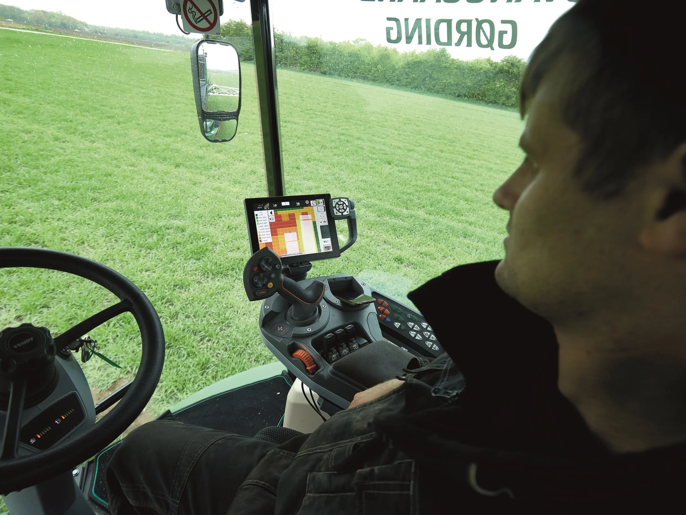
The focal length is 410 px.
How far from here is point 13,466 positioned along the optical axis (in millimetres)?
725

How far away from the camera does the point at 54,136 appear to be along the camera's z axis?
4.38 m

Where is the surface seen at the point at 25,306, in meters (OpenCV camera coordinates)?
(-1.85, 0.29, 2.33)

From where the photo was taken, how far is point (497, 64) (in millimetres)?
1659

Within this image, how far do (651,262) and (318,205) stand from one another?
1.32 m

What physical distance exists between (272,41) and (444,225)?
7.00ft

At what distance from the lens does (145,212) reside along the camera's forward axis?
3612 mm

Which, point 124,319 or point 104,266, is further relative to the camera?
point 124,319

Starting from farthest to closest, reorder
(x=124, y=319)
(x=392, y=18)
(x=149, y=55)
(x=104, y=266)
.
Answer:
(x=149, y=55) → (x=124, y=319) → (x=392, y=18) → (x=104, y=266)

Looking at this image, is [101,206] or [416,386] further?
[101,206]

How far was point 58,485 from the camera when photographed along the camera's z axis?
38.3 inches

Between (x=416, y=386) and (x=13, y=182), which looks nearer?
(x=416, y=386)

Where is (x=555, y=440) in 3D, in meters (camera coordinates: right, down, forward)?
(0.29, 0.25, 0.56)

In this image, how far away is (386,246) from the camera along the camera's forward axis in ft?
11.0

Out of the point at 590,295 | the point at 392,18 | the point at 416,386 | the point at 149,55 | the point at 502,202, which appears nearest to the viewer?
the point at 590,295

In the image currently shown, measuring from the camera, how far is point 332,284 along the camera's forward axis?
168 cm

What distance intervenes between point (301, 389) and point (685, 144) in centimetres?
144

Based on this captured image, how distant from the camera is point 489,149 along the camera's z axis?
9.49 ft

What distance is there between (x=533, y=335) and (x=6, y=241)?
3545mm

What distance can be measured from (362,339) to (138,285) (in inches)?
80.0

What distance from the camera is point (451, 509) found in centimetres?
56

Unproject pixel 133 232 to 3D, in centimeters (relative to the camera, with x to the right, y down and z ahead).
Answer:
(-172, -20, 329)

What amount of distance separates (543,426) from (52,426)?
39.3 inches
